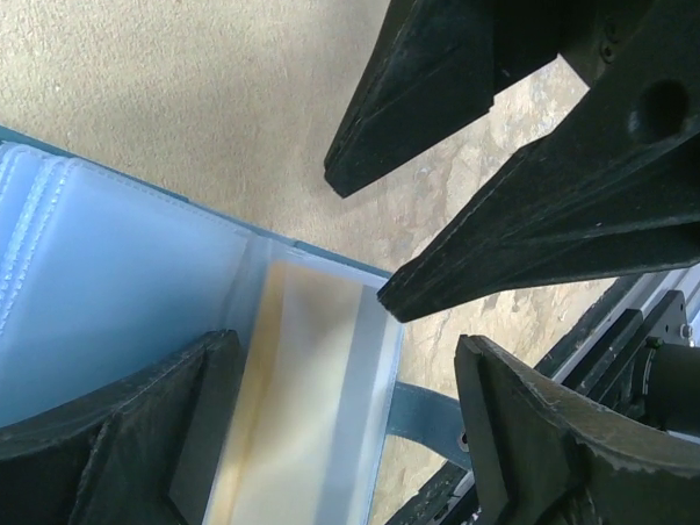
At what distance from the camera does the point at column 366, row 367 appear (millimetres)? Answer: 168 mm
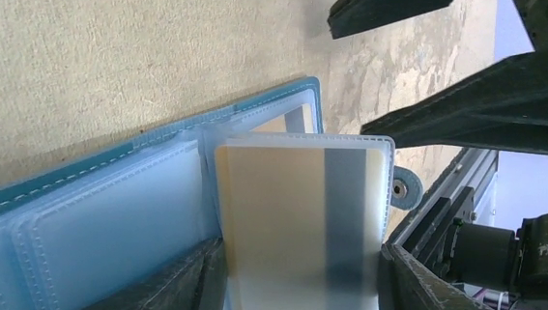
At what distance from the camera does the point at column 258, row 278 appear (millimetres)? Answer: 145 mm
